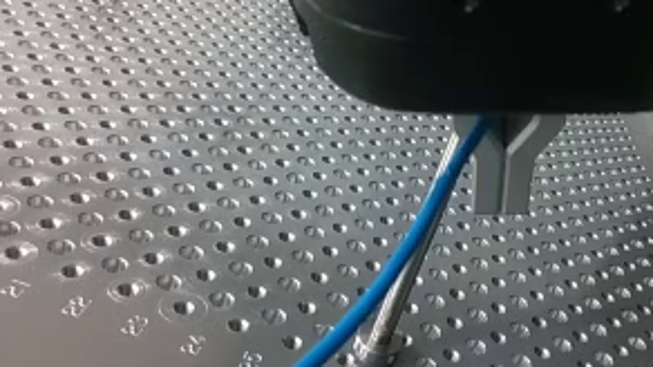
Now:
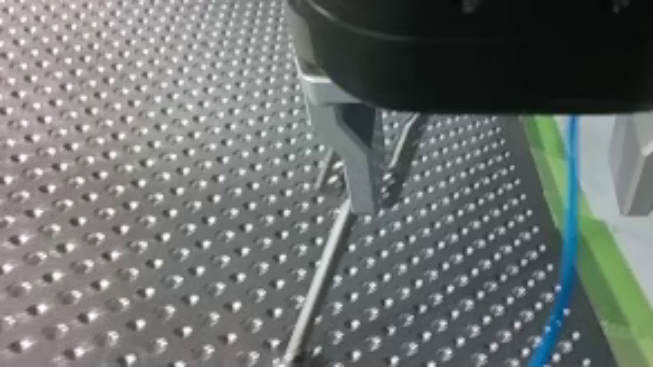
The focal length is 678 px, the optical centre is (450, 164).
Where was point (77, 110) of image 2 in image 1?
[198, 82]
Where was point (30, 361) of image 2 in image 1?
[79, 286]
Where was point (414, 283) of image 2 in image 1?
[535, 295]
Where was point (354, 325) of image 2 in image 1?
[458, 324]
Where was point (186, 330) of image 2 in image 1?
[262, 290]
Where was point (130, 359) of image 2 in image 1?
[190, 307]
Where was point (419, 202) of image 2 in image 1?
[547, 218]
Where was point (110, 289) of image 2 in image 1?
[188, 237]
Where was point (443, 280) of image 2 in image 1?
[571, 299]
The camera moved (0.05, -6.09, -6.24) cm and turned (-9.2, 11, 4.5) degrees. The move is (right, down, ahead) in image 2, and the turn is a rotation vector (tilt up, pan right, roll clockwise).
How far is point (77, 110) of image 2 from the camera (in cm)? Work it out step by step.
In image 1: (198, 82)
Lens distortion: small
Without the rotation = (198, 82) rotated by (9.2, -11, -4.5) degrees = (13, -17)
Disparity in y = -17 - 110 = -127 px
Pixels from centre = -17 - 164 = -181 px
Depth = (focal length * move down - pixels from centre * move ahead) / disparity = (678 * (-6.09) - (-181) * (-6.24)) / (-127) = (-4129.02 - 1129.44) / (-127) = -5258.46 / (-127) = 41.4 cm
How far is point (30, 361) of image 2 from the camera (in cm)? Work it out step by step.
In image 1: (79, 286)
Lens distortion: small
Without the rotation = (79, 286) rotated by (9.2, -11, -4.5) degrees = (-94, 222)
Disparity in y = 222 - 361 = -139 px
Pixels from centre = 222 - 164 = 58 px
Depth = (focal length * move down - pixels from centre * move ahead) / disparity = (678 * (-6.09) - 58 * (-6.24)) / (-139) = (-4129.02 - (-361.92)) / (-139) = -3767.1 / (-139) = 27.1 cm
